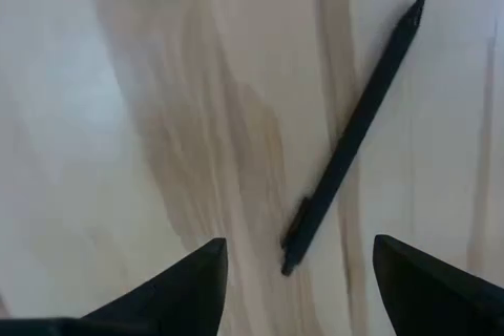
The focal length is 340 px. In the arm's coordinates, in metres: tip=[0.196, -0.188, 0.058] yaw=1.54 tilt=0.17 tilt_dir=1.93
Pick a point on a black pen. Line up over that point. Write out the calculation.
Black pen: pixel (314, 205)
Where the gripper would land: (268, 194)
Offset right in the image ~ 0.024 m
Offset up in the image ~ -0.006 m
Image right, in the arm's axes = (cos(yaw), sin(yaw)) = (cos(1.54), sin(1.54)) = (0.031, 1.000)
Image up, in the arm's axes = (-sin(yaw), cos(yaw)) = (-1.000, 0.031)
Move = offset right * image right + offset up * image up = 0.024 * (0.031, 1.000) + (-0.006) * (-1.000, 0.031) = (0.007, 0.024) m
New position = tip + move = (0.196, -0.188) + (0.007, 0.024) = (0.203, -0.164) m
Distance to move = sqrt(0.007**2 + 0.024**2) = 0.025 m
Lined up already (within 0.02 m)? 0.025 >= 0.02, so no
